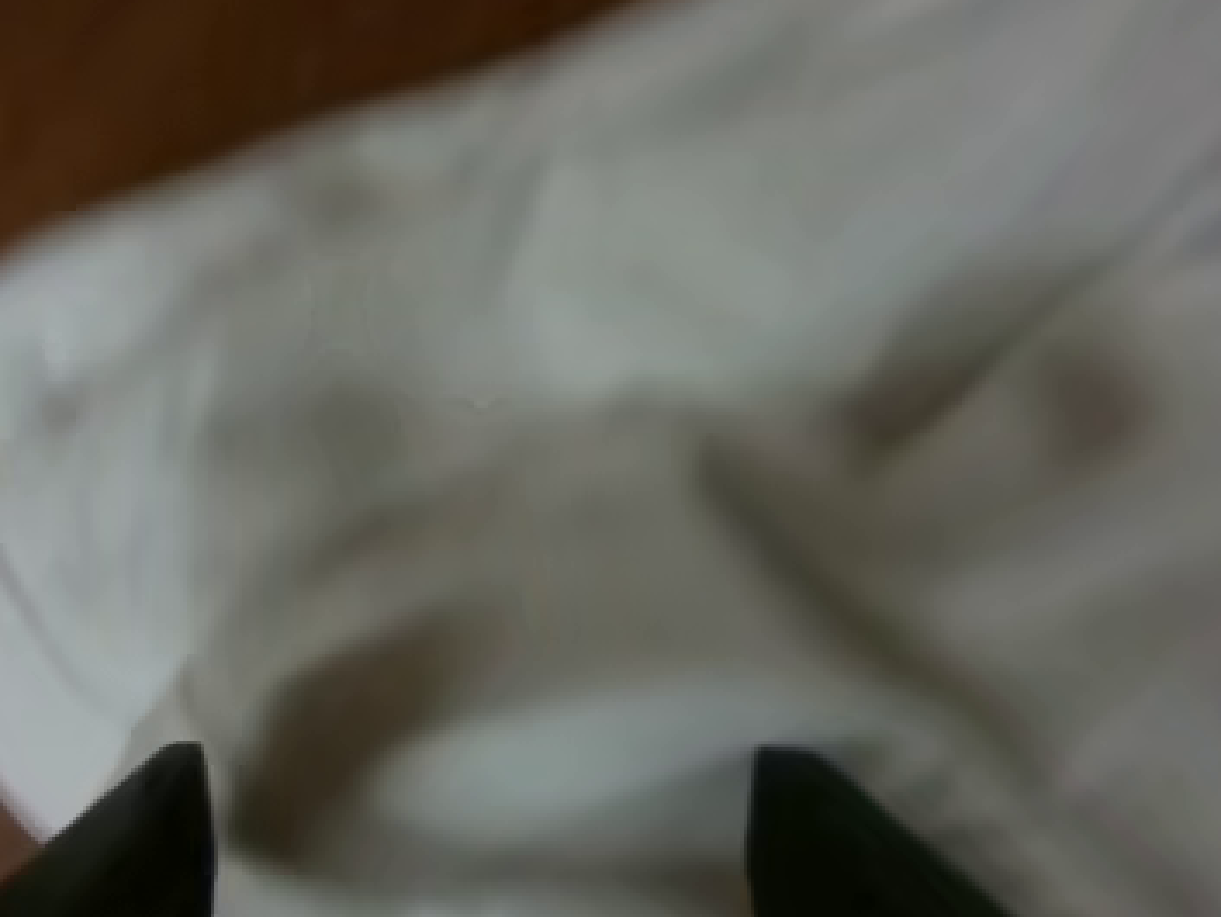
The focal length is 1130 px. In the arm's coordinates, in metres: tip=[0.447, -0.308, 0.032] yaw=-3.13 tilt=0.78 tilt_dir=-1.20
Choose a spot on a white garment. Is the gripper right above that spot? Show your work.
White garment: at (914, 375)
Going straight down, the gripper lands at: (614, 782)
Gap right in the image: about 0.037 m
Gap up in the image: about 0.046 m
Image right, in the arm's axes = (cos(yaw), sin(yaw)) = (cos(-3.13), sin(-3.13)) = (-1.000, -0.012)
Image up, in the arm's axes = (-sin(yaw), cos(yaw)) = (0.012, -1.000)
Move = gap right * image right + gap up * image up = 0.037 * (-1.000, -0.012) + 0.046 * (0.012, -1.000) = (-0.036, -0.046) m
Target = tip + move = (0.447, -0.308) + (-0.036, -0.046) = (0.411, -0.354) m
Length of the move = sqrt((-0.036)^2 + (-0.046)^2) = 0.058 m
Lined up (within 0.02 m)? 0.058 >= 0.02, so no
